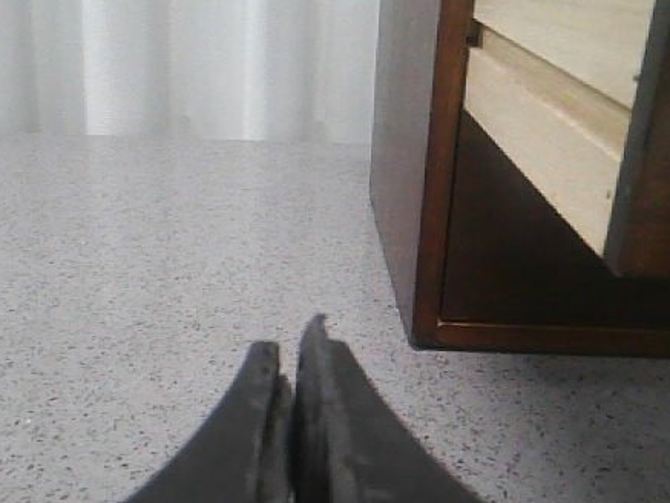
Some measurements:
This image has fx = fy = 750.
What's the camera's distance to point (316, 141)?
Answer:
It's 77.4 cm away.
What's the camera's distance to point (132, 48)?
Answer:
Estimated at 72.1 cm.
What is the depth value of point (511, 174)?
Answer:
Around 32.7 cm.
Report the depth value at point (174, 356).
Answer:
Depth: 34.0 cm.
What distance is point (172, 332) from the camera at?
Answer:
About 36.2 cm.
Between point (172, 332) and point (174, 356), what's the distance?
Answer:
My estimate is 2.4 cm.
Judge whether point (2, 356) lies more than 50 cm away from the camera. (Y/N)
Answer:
N.
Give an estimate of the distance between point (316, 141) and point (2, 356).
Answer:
About 48.7 cm.
